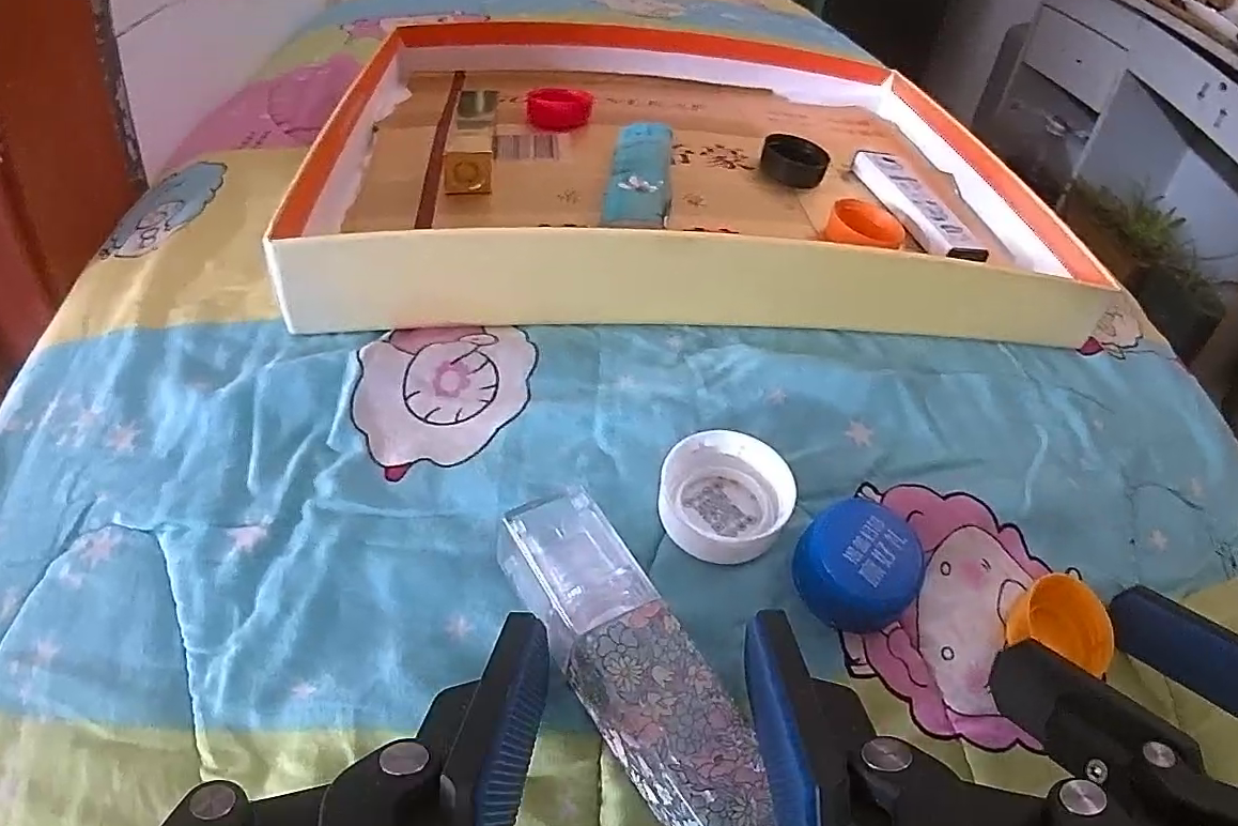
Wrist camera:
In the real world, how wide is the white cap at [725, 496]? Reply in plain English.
31 millimeters wide.
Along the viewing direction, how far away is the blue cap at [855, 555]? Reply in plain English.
About 140 millimeters from the camera.
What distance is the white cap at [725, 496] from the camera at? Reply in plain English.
About 152 millimeters.
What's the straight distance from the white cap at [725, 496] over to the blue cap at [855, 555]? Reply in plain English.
I'd say 33 millimeters.
